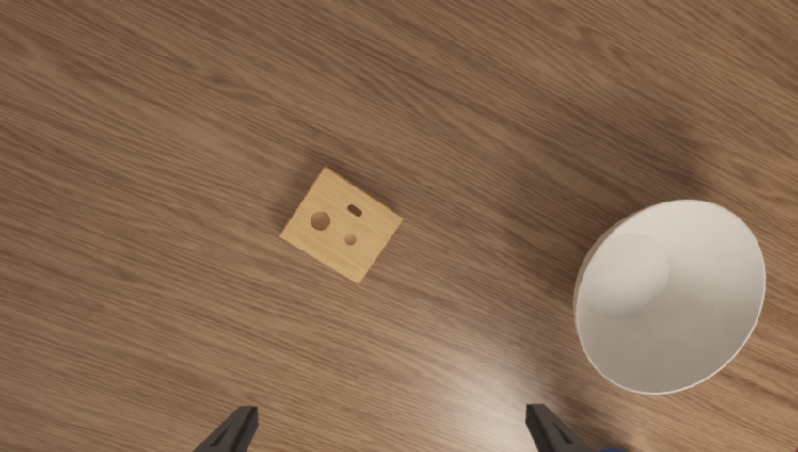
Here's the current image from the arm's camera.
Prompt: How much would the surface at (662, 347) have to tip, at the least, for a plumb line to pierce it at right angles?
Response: 56°

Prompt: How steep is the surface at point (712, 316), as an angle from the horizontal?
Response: 58°

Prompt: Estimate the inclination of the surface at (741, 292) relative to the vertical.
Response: 26°

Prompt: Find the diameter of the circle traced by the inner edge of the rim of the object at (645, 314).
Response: 16.4 centimetres

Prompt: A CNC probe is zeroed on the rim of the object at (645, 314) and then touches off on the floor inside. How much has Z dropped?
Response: 6.4 centimetres

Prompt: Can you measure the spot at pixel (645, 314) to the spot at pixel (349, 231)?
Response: 29.6 centimetres

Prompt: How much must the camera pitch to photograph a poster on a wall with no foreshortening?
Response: 76°

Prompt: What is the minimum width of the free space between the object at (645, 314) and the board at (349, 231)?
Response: 15.0 centimetres

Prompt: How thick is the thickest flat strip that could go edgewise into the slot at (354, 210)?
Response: 0.6 centimetres

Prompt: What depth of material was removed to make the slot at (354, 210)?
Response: 1.2 centimetres

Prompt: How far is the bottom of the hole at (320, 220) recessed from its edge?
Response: 0.9 centimetres

